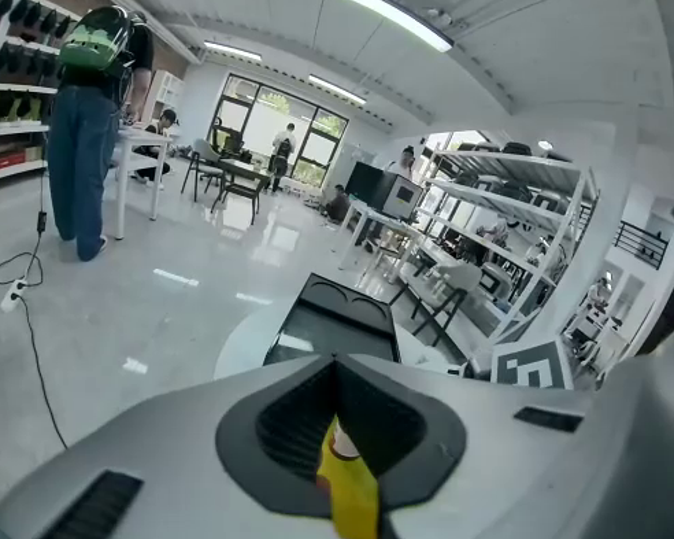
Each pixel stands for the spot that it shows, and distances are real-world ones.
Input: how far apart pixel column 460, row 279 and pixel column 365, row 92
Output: 4.07 m or so.
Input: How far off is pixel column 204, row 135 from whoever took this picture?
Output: 3.89 m from the camera.
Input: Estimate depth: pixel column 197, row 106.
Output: About 3.50 m from the camera.
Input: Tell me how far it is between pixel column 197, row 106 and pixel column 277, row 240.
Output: Roughly 4.48 m in a straight line.
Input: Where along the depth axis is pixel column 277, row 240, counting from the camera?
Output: Around 2.51 m.
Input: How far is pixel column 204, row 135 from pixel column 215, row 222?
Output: About 3.65 m.
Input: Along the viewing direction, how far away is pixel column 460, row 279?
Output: Estimated at 1.52 m.
